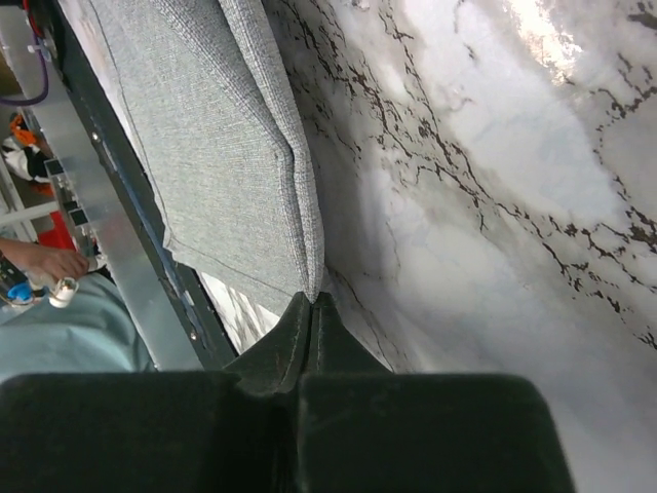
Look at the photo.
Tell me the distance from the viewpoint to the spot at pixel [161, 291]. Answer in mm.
I'd say 481mm.
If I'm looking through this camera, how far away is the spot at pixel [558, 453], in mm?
It's 30mm away.
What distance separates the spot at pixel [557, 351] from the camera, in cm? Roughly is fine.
10cm or so.
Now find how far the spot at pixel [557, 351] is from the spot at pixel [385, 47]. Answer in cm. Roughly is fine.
Roughly 9cm.
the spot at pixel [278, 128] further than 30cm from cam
No
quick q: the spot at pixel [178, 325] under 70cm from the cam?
Yes
